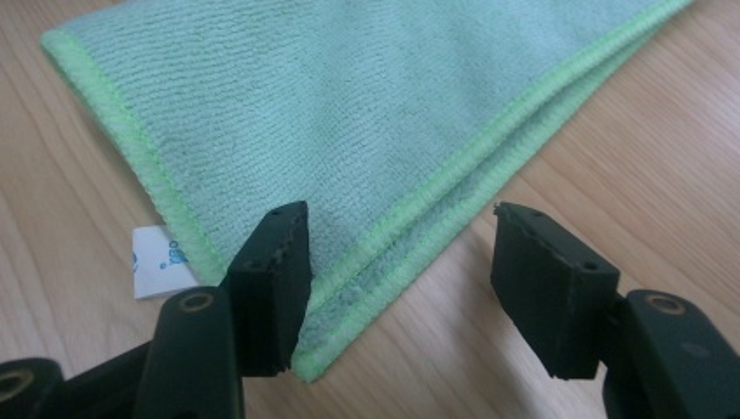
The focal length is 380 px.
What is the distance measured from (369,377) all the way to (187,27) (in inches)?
4.18

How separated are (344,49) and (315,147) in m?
0.038

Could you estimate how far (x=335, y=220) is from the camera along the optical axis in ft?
0.315

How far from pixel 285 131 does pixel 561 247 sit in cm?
7.5

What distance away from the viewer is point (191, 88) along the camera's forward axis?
0.101 metres

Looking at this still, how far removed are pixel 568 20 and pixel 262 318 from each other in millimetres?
137

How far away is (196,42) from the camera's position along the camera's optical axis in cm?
10.3

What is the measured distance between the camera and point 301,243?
0.083 meters

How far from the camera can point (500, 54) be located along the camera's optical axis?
0.119 meters

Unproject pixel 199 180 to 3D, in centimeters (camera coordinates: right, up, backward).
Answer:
(-4.4, 0.7, -9.8)

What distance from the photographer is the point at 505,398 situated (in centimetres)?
9.7

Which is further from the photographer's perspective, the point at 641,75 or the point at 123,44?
the point at 641,75

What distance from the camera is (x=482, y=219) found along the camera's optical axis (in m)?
0.103

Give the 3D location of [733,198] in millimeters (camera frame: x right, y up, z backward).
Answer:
(116, 3, -120)

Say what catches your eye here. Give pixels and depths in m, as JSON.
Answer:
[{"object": "white care label", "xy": [161, 262], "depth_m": 0.109}, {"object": "cloth", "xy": [349, 288], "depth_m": 0.091}]

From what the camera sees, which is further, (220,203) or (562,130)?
(562,130)

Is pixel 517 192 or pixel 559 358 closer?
pixel 559 358

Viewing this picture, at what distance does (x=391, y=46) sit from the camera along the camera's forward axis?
0.397ft
